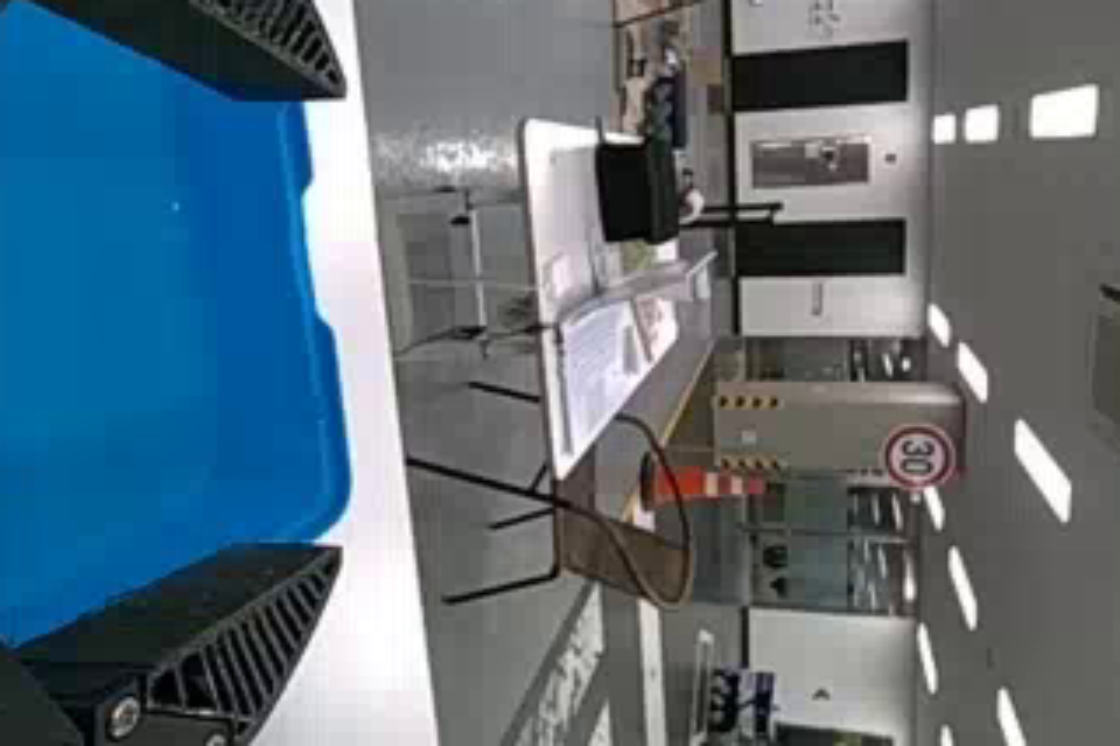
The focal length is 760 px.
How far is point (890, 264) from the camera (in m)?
9.156
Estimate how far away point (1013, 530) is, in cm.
607.5
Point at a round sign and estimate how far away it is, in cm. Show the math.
Location: (918, 457)
Edges: (883, 457), (953, 457)
Apparent size = 953 - 883 = 70 px
Physical size ≈ 44.8 cm
Depth = focal length × physical size / apparent size = 760 × 44.8 / 70 = 486.4 cm
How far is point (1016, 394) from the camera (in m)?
5.971
